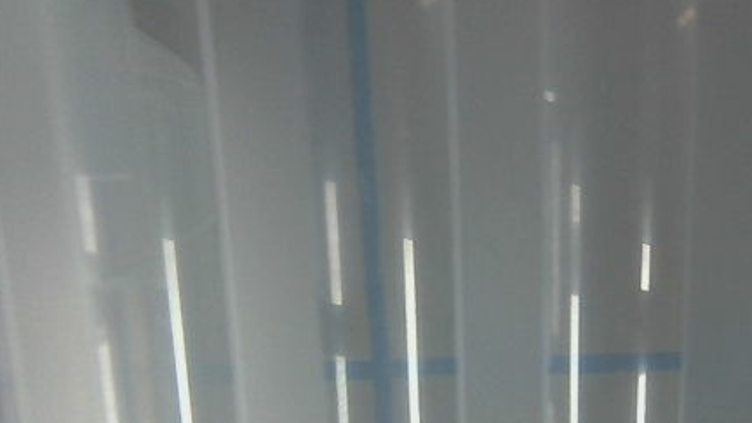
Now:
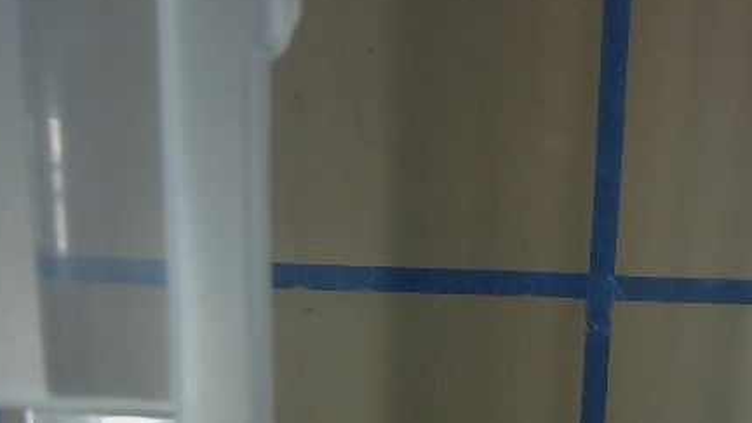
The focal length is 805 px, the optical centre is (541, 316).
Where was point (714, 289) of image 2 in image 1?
out of view
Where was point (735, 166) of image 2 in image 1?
out of view
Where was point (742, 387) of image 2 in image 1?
out of view
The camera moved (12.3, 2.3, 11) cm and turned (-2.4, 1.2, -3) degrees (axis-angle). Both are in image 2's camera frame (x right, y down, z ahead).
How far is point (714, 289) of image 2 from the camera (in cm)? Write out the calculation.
Same point in image 1: out of view, so can't triangulate
Depth by eye ≈ 31.6 cm
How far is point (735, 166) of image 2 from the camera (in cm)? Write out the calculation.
Same point in image 1: out of view, so can't triangulate
Depth by eye ≈ 30.5 cm
